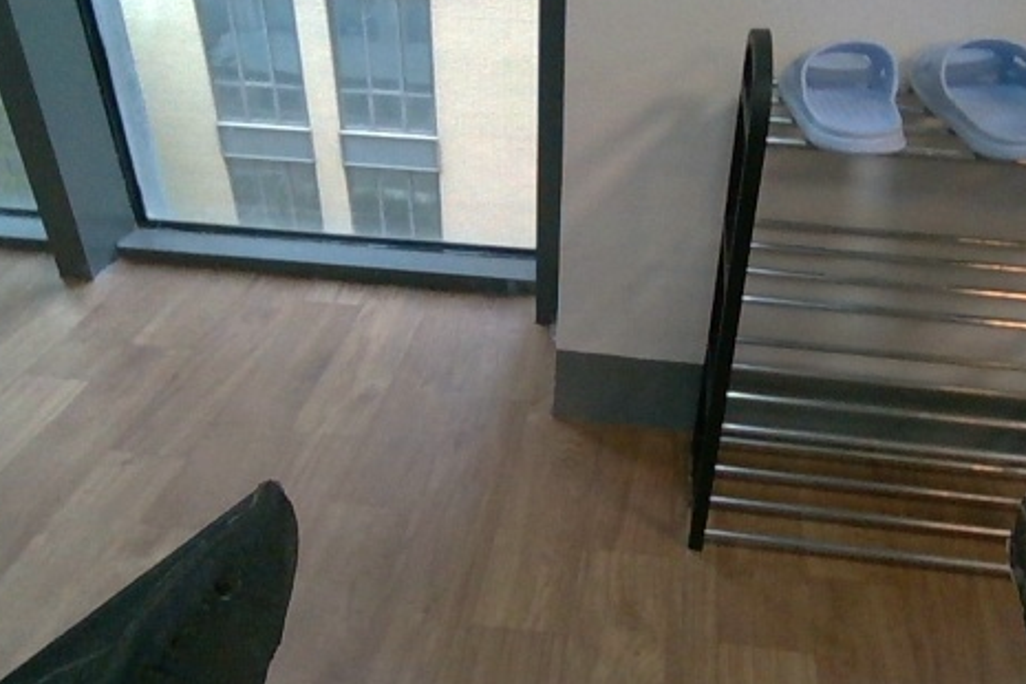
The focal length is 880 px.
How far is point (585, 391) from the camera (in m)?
1.217
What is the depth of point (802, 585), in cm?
99.7
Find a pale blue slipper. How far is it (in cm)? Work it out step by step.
Position in the image: (839, 87)
Edge pixels: (785, 105), (895, 95)
Size in the image = √((895 − 785)² + (105 − 95)²) = 110 px
True size ≈ 11.2 cm
Depth = focal length × true size / size in the image = 880 × 11.2 / 110 = 89.6 cm
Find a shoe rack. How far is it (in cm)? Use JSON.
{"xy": [819, 471], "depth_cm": 112.3}
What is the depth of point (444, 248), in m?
1.640
